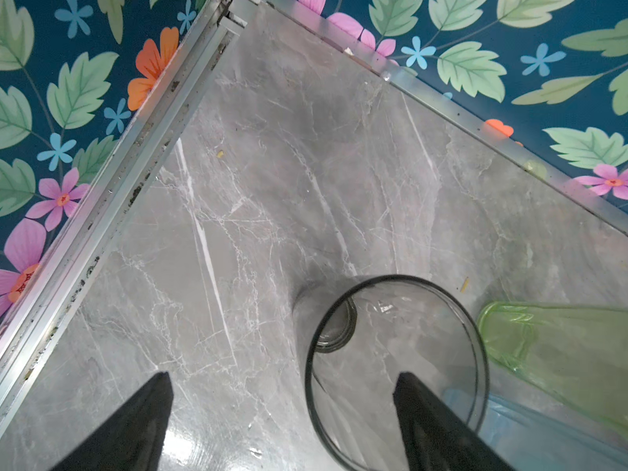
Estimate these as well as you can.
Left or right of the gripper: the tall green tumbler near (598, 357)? right
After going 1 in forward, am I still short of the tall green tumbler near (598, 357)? yes
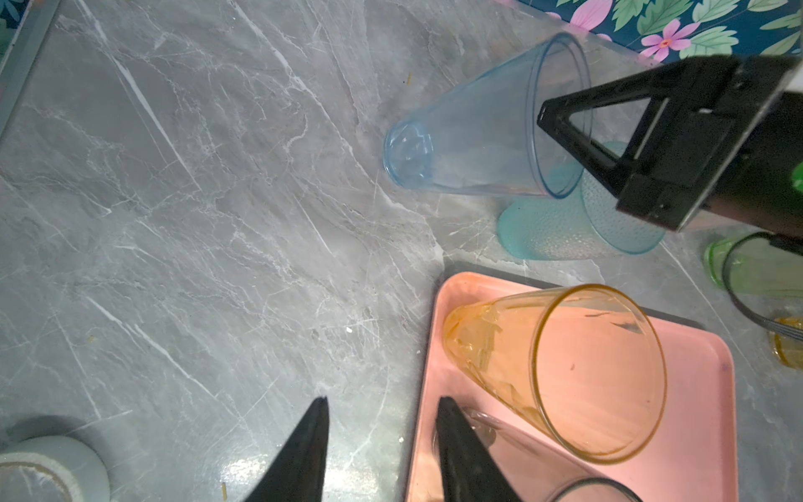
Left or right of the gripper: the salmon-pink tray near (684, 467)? right
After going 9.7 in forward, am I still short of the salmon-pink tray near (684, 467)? no
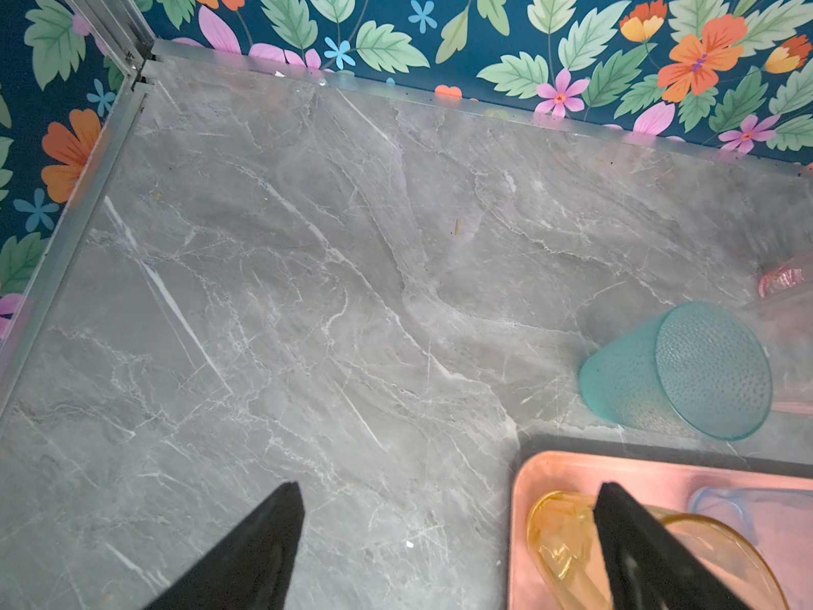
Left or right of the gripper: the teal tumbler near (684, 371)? right
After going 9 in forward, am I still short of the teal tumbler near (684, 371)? no
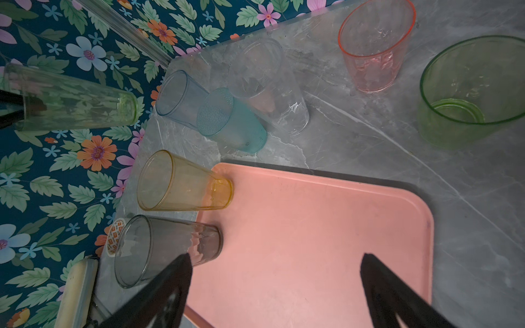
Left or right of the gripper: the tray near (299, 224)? right
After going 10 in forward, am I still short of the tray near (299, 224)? no
